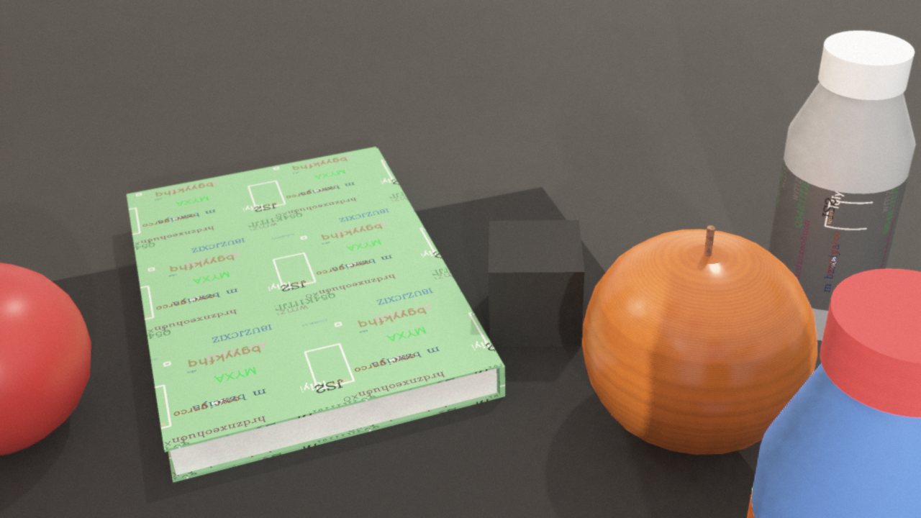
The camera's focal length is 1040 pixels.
In this picture, how far from the camera is the book at <298, 311>? Roughly is fine. 412 mm
For the log: distance between point <184, 206> and the bottle at <845, 166>? Roughly is fine. 286 mm
Guess how far the bottle at <845, 166> is from the lens. Roughly is fine. 371 mm
need distance point <835, 73> to the book at <298, 311>
Roughly is fine. 218 mm
I'm trying to tell which is farther from the camera, point <670, 393> or point <184, 206>. Point <184, 206>
please estimate depth for point <460, 269>
Roughly is fine. 459 mm
Which has the larger distance to the camera, point <345, 189> or point <291, 391>? Point <345, 189>
Find the depth of point <73, 385>. Roughly is fine. 362 mm
